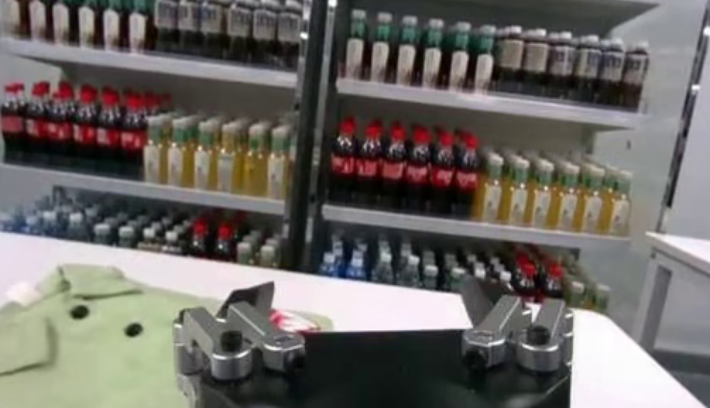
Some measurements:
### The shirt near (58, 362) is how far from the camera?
1.2 feet

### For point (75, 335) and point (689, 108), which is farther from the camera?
Point (689, 108)

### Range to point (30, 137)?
4.4 feet

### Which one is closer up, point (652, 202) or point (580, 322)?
Point (580, 322)

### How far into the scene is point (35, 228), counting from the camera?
4.5 feet

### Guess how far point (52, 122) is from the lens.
4.4 feet

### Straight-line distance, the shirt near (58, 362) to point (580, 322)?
1.9 feet

